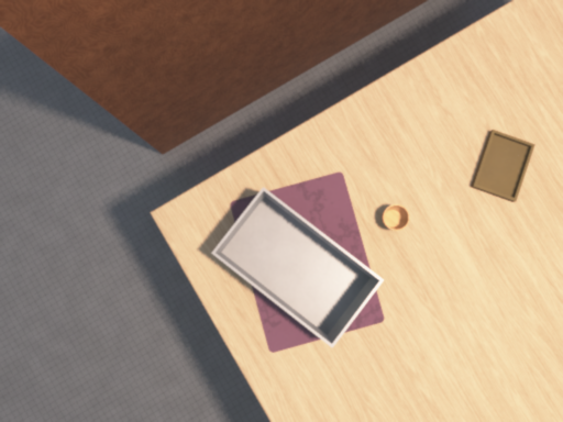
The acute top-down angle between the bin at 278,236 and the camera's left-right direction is 38°.
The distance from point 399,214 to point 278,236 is 0.22 metres.
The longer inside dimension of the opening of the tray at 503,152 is 0.10 metres.
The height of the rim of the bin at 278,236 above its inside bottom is 0.09 metres.
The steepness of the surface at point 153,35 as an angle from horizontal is 90°.
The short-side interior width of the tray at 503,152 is 0.07 metres.
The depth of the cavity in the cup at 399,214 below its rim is 0.03 metres.
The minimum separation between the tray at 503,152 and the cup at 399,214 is 0.13 metres.
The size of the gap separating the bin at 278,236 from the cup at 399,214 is 0.08 metres.
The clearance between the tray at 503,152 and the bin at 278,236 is 0.24 metres.
